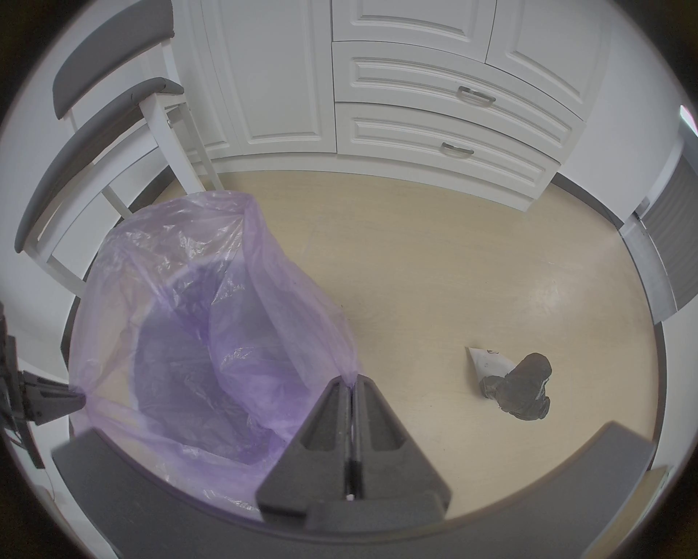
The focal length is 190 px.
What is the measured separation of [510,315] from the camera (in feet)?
1.263

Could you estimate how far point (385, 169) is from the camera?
621 millimetres

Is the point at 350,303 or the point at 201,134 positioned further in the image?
the point at 201,134

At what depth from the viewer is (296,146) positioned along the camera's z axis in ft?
1.908

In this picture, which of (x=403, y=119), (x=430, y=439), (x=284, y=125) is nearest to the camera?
(x=430, y=439)

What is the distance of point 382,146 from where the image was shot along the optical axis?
536 millimetres

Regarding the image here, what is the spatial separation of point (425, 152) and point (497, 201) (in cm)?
36.1

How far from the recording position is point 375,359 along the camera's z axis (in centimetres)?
35.5

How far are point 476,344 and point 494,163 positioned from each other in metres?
0.579

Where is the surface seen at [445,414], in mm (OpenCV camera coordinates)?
(191, 263, 295)

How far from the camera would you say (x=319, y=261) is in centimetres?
46.7

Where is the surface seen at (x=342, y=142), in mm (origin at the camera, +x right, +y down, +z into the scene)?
(-20, -462, 548)

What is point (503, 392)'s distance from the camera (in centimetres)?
22.5

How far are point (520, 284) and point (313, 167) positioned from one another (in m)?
0.816

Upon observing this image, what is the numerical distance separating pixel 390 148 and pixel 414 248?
13.94 inches

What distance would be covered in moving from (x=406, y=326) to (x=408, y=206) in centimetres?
38.7

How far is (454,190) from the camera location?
2.027 ft

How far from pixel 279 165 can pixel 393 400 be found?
0.864 metres

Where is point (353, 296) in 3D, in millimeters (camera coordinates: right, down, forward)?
(11, 38, 420)

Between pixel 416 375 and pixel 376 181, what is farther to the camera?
pixel 376 181

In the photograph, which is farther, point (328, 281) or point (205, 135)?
point (205, 135)

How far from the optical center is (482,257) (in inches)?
18.53

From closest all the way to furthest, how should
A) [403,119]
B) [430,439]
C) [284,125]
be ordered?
[430,439], [403,119], [284,125]
